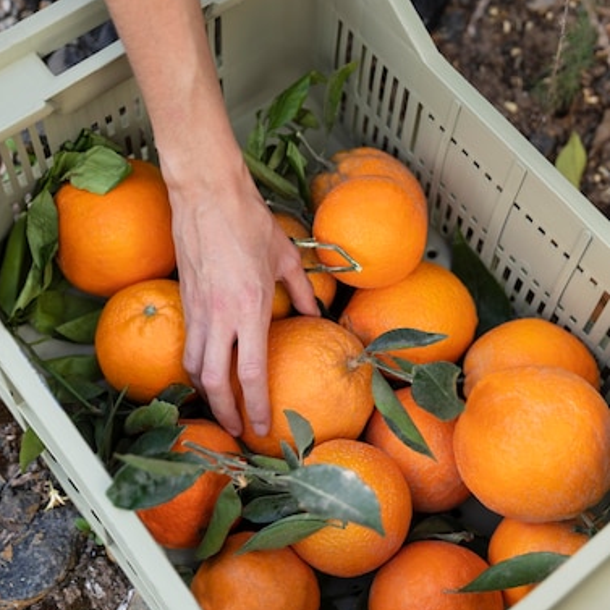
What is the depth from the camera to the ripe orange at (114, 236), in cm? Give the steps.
Edge pixels: (130, 160), (130, 285)
True size parallel to the image plane: about 11.0 cm
Size in the image = 285 - 160 = 125 px
Focal length: about 1080 px
Depth = focal length * true size / size in the image = 1080 * 11.0 / 125 = 95.0 cm
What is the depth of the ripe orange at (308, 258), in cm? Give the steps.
Edge pixels: (280, 212), (279, 317)
True size parallel to the image plane: about 9.6 cm
Size in the image = sqrt((280 - 279)^2 + (317 - 212)^2) = 105 px
Depth = focal length * true size / size in the image = 1080 * 9.6 / 105 = 98.7 cm
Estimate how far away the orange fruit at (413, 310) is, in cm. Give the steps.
Edge pixels: (341, 317), (477, 317)
True size parallel to the image plane: about 12.1 cm
Size in the image = 477 - 341 = 136 px
Depth = focal length * true size / size in the image = 1080 * 12.1 / 136 = 96.1 cm
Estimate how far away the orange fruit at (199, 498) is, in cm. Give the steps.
Edge pixels: (222, 428), (158, 544)
True size parallel to the image plane: about 10.7 cm
Size in the image = sqrt((222 - 158)^2 + (544 - 428)^2) = 132 px
Depth = focal length * true size / size in the image = 1080 * 10.7 / 132 = 87.5 cm
